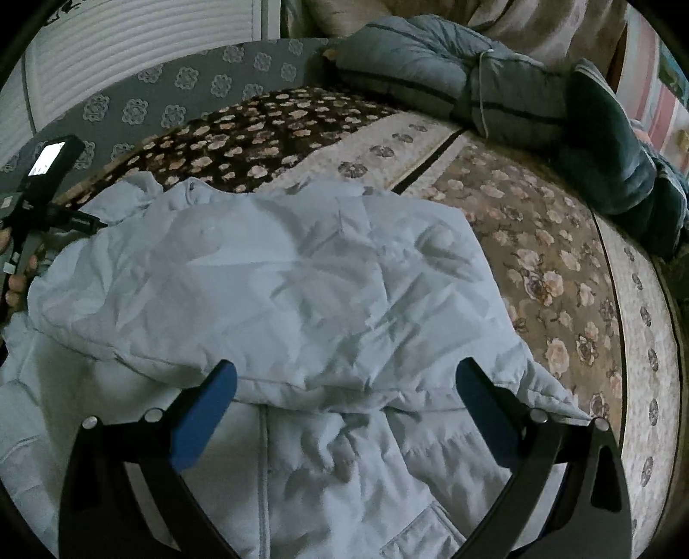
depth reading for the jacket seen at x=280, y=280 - 18.0 centimeters
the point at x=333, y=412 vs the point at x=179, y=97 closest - the point at x=333, y=412
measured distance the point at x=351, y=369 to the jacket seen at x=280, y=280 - 7.9 centimeters
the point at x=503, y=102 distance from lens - 53.3 centimeters
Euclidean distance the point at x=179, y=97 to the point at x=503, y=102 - 92.1 centimeters
